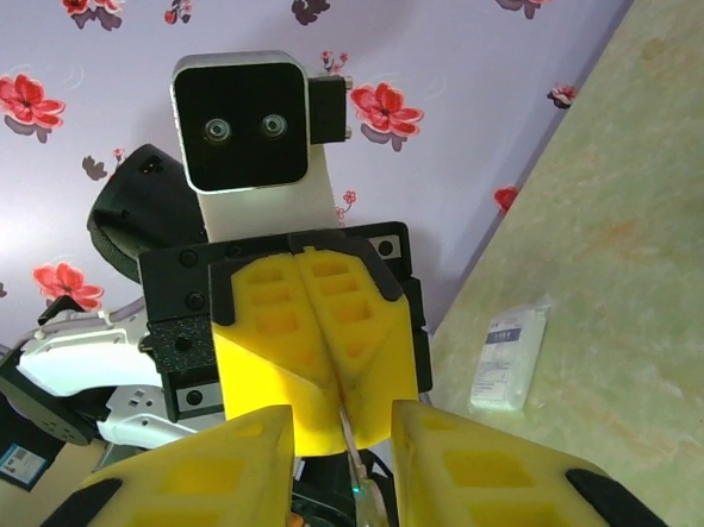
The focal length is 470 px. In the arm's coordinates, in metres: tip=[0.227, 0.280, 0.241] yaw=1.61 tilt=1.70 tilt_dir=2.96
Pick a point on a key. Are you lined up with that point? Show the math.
Key: at (352, 446)
Spot straight below the gripper: (342, 423)
Error right in the picture ≈ -0.002 m
Error up in the picture ≈ -0.003 m
Picture right, in the arm's axes = (cos(yaw), sin(yaw)) = (cos(1.61), sin(1.61)) = (-0.039, 0.999)
Picture up, in the arm's axes = (-sin(yaw), cos(yaw)) = (-0.999, -0.039)
Move = error right × picture right + error up × picture up = -0.002 × (-0.039, 0.999) + (-0.003) × (-0.999, -0.039) = (0.003, -0.002) m
Target = tip + move = (0.227, 0.280) + (0.003, -0.002) = (0.230, 0.278) m
Distance to move = √(0.003² + (-0.002)²) = 0.004 m
Lined up (within 0.02 m)? 0.004 < 0.02, so yes
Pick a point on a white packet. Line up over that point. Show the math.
White packet: at (509, 355)
Spot straight below the gripper: (342, 423)
Error right in the picture ≈ -0.031 m (measured in the arm's xy plane; from this camera angle, the point appears right of the landing spot)
Error up in the picture ≈ 0.335 m
Picture right, in the arm's axes = (cos(yaw), sin(yaw)) = (cos(1.61), sin(1.61)) = (-0.039, 0.999)
Picture up, in the arm's axes = (-sin(yaw), cos(yaw)) = (-0.999, -0.039)
Move = error right × picture right + error up × picture up = -0.031 × (-0.039, 0.999) + 0.335 × (-0.999, -0.039) = (-0.333, -0.044) m
Target = tip + move = (0.227, 0.280) + (-0.333, -0.044) = (-0.106, 0.236) m
Distance to move = √((-0.333)² + (-0.044)²) = 0.336 m
Lined up before moving (within 0.02 m)? 0.336 ≥ 0.02, so no
